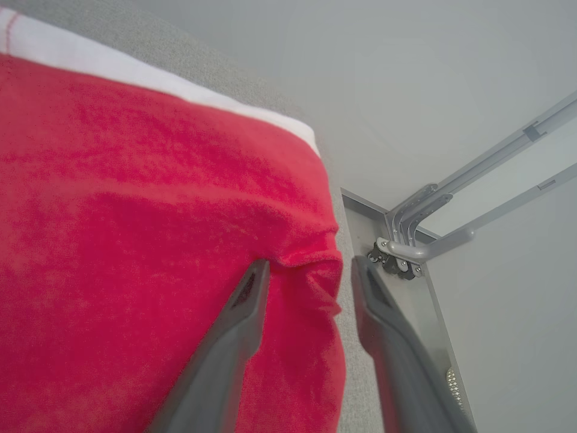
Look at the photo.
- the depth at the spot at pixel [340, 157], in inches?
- It's 28 inches away.
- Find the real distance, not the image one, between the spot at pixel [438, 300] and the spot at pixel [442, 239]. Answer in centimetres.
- Around 17 centimetres, point to point.
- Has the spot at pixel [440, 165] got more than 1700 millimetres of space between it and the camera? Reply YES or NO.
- NO
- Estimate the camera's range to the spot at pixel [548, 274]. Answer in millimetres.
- Somewhere near 575 millimetres.
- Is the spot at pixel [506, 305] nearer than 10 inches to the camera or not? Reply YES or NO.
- NO
